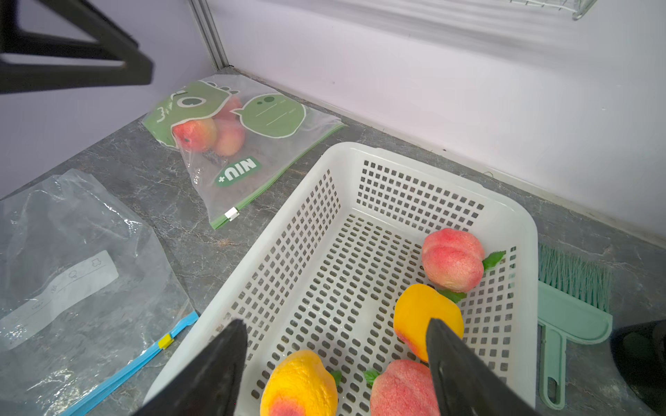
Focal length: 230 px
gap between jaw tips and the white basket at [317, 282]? 24.9 cm.
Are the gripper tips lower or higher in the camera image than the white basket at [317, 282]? Lower.
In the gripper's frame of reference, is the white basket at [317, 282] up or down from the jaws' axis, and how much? 15.8 cm down.
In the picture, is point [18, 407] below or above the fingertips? Below.
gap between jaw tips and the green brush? 40.7 cm.
